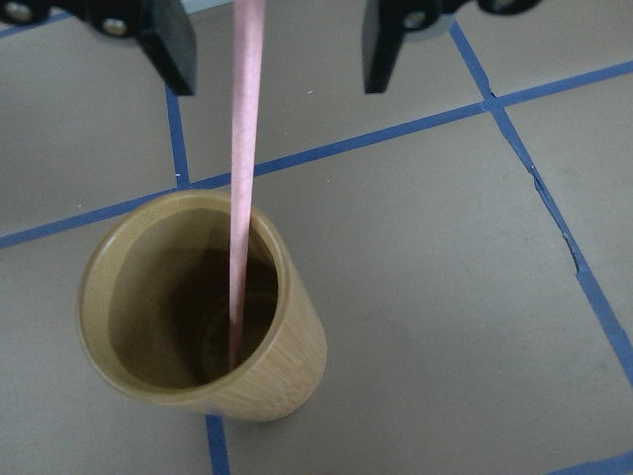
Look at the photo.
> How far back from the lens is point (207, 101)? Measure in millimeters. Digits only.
377
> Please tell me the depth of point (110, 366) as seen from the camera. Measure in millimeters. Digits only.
163
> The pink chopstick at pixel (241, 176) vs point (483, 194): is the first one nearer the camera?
Yep.
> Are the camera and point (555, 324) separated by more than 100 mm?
Yep.
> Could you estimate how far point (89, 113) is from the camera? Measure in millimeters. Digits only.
388
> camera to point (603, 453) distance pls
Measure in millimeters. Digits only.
238
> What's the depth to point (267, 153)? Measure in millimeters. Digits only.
347
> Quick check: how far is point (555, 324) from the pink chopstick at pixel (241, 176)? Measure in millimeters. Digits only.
212
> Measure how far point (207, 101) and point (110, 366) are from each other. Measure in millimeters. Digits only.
267
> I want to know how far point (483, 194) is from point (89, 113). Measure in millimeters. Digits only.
324
